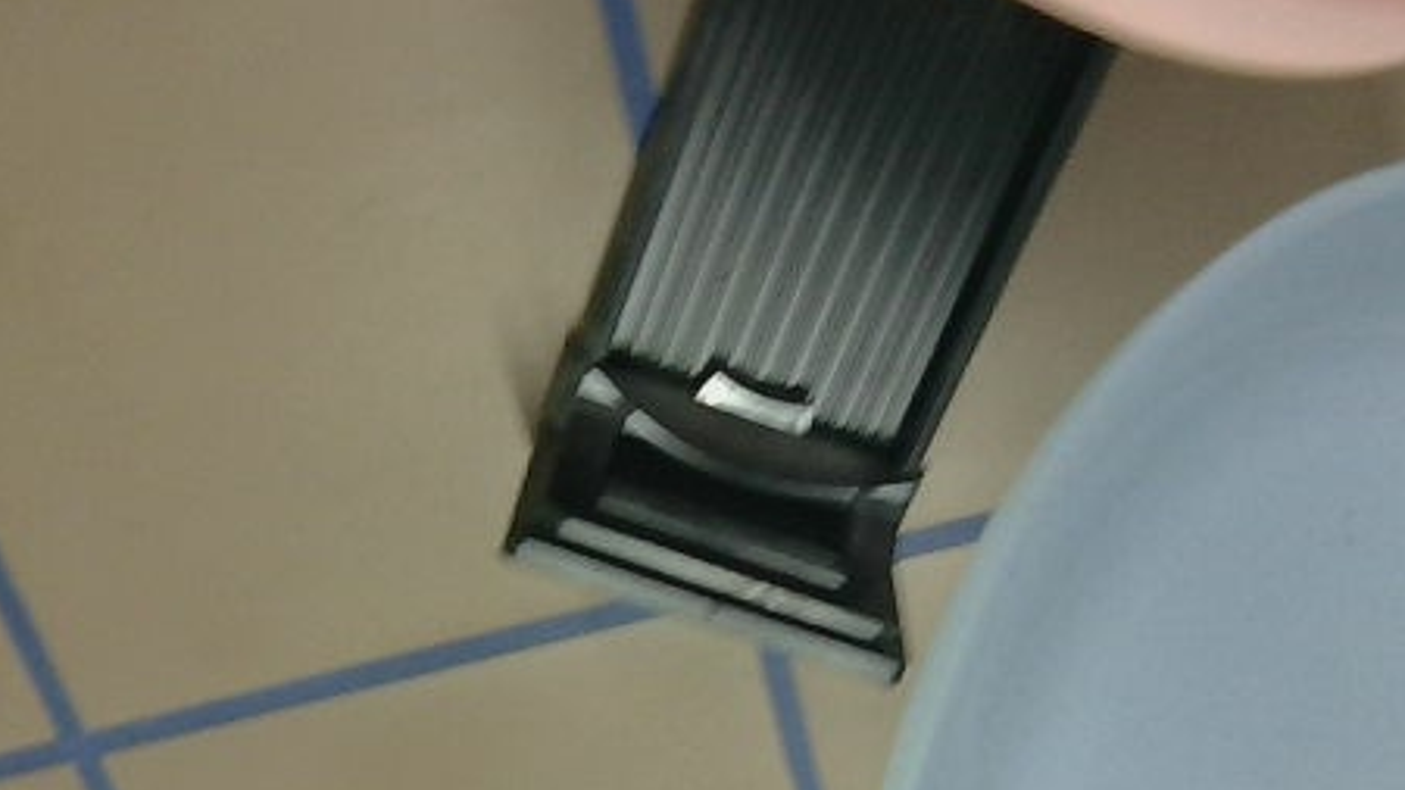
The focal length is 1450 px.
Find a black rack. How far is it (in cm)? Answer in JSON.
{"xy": [813, 366], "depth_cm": 41.7}
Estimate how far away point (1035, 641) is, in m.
0.176
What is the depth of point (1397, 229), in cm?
18.1
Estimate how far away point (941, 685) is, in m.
0.162
